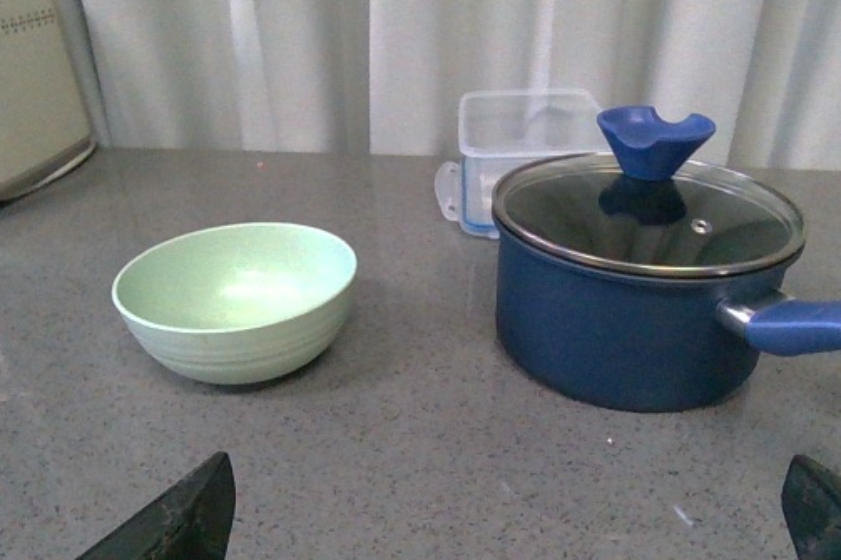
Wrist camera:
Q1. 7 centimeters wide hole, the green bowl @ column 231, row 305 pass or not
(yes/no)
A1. No

